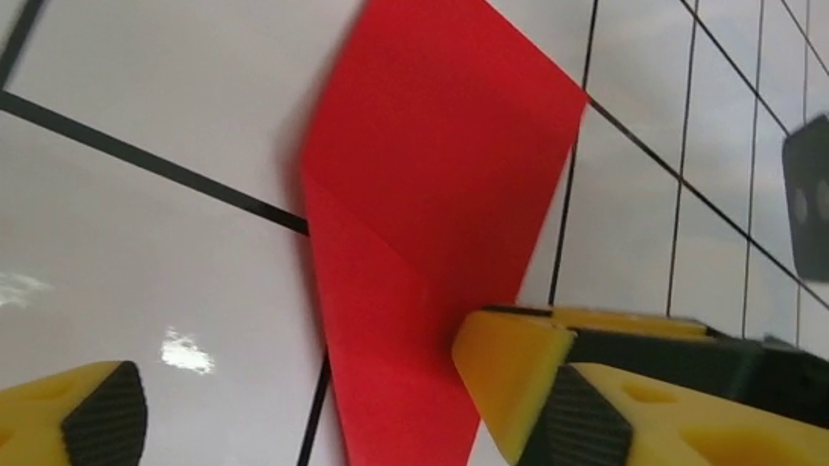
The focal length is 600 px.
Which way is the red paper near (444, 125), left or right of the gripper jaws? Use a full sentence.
To bring the tool in line with the red paper near (444, 125), nudge it right.
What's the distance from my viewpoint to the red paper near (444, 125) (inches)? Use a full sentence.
The camera sees the red paper near (444, 125) at a depth of 7.8 in.
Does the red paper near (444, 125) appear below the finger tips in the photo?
No.
